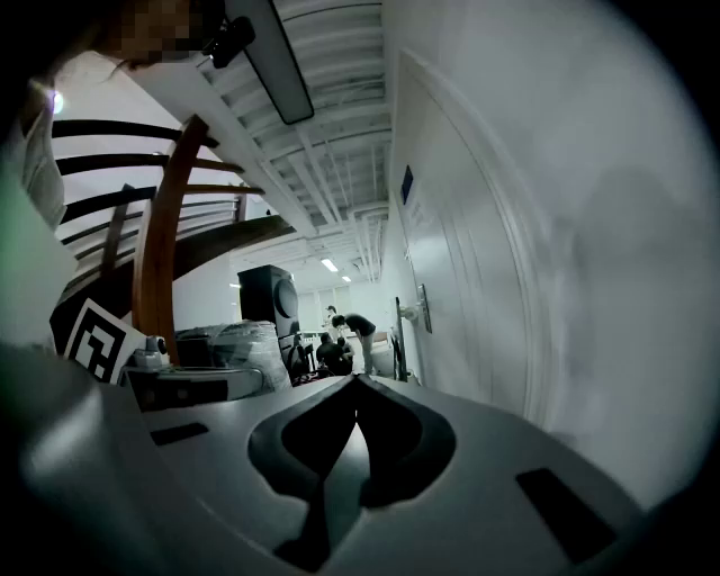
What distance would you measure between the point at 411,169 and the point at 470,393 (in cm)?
117.7

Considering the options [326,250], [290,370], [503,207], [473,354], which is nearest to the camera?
[503,207]

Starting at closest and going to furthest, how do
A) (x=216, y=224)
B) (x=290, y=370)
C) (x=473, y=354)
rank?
1. (x=473, y=354)
2. (x=290, y=370)
3. (x=216, y=224)

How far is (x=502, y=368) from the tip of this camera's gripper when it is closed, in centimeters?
55.9

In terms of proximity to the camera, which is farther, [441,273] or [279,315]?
[279,315]

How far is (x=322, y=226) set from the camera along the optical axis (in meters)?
2.423

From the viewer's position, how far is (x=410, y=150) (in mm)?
753

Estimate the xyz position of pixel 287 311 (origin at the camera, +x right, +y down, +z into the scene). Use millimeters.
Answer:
(-820, 233, 1904)

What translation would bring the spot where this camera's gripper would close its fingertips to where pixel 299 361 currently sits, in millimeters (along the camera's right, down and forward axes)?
(-722, 842, 1899)

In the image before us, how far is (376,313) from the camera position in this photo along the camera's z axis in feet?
19.887

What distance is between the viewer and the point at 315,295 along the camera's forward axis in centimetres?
599.0

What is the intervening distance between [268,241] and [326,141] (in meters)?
1.927

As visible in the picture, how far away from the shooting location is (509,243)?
329 millimetres

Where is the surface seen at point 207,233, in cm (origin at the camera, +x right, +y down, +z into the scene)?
(-102.7, -39.8, 90.8)

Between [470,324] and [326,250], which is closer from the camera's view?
[470,324]

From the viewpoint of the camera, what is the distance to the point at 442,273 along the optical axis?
0.758 metres

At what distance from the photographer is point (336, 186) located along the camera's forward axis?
5.953ft

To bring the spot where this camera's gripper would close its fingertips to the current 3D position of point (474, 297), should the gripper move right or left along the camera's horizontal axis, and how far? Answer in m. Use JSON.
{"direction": "right", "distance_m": 0.418}

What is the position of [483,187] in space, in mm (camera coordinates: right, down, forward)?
(348, -288, 363)

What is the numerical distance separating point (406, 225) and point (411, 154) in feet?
1.658

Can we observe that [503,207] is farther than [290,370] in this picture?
No

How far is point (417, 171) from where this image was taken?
29.65 inches

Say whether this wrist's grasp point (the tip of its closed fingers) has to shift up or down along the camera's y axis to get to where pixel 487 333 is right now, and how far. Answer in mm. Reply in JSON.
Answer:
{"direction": "down", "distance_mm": 85}

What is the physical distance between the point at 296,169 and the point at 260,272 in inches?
44.69

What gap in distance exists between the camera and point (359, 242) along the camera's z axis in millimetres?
2940

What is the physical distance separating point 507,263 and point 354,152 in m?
1.650

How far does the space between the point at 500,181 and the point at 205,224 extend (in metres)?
3.556
